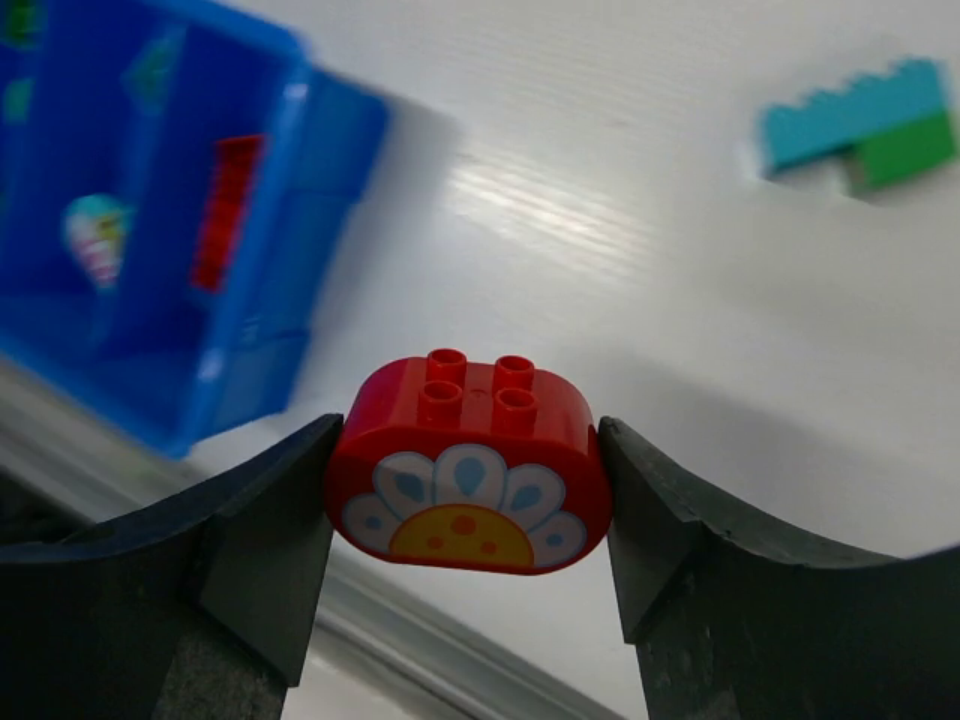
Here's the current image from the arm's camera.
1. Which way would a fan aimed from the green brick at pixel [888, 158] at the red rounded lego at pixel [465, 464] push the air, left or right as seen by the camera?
left
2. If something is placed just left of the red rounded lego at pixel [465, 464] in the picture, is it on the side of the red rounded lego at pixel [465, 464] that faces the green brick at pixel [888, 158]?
no
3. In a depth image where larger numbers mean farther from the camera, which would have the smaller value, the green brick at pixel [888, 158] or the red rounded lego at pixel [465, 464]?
the red rounded lego
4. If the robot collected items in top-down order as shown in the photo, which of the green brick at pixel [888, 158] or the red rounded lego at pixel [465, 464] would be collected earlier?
the green brick
